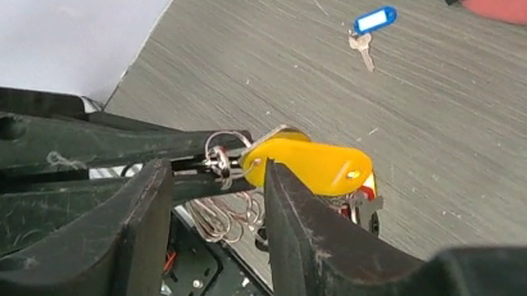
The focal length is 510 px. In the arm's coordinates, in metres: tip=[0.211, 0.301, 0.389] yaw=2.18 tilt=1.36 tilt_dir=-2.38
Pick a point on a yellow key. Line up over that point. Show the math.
Yellow key: pixel (331, 171)
Where the gripper would land: (478, 284)
Gap right in the picture ≈ 0.020 m, ignoring height (the point only appears left of the landing spot because of the viewpoint)
Gap up in the picture ≈ 0.007 m
Picture right, in the arm's axes = (cos(yaw), sin(yaw)) = (cos(2.18), sin(2.18)) = (-0.572, 0.820)
Picture up, in the arm's axes = (-sin(yaw), cos(yaw)) = (-0.820, -0.572)
Move = gap right · picture right + gap up · picture up = 0.020 · (-0.572, 0.820) + 0.007 · (-0.820, -0.572) = (-0.017, 0.012) m
Target = tip + move = (0.211, 0.301) + (-0.017, 0.012) = (0.194, 0.313) m
Distance to move = √((-0.017)² + 0.012²) = 0.021 m
Lined up before the move (within 0.02 m)? 0.021 ≥ 0.02, so no
